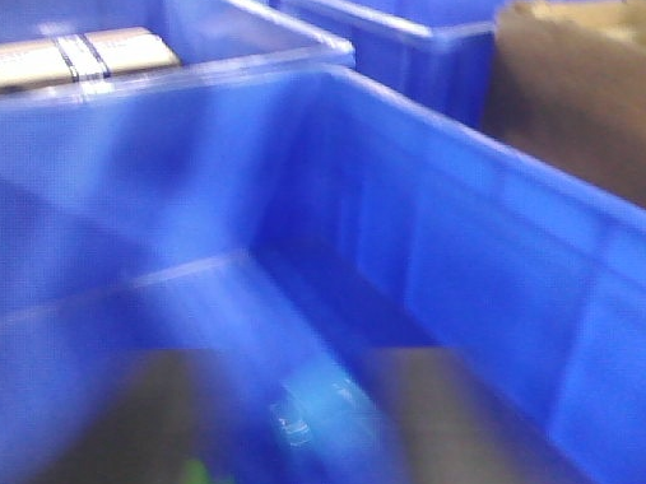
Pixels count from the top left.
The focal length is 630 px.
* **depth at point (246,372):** 0.438 m.
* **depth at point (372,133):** 0.473 m.
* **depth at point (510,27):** 0.588 m.
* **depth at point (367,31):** 0.673 m.
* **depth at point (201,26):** 0.750 m.
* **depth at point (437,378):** 0.108 m.
